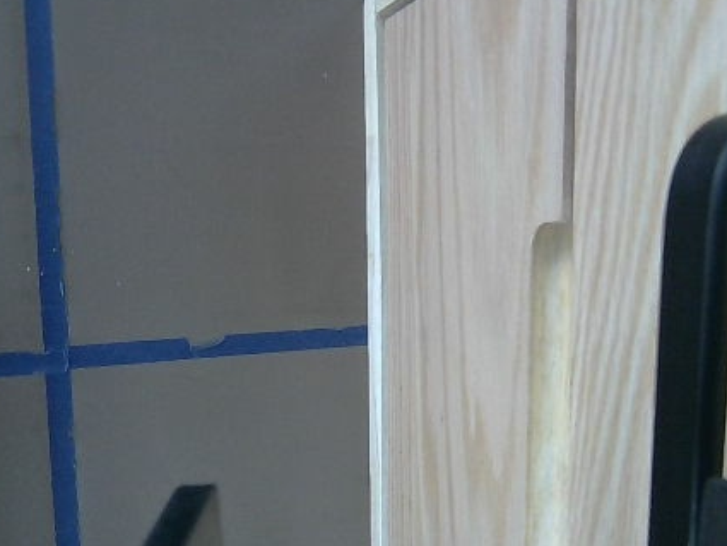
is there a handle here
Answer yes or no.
yes
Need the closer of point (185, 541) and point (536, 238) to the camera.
point (185, 541)
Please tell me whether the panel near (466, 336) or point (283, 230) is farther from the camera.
point (283, 230)
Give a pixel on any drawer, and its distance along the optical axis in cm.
(620, 163), 20.6 cm
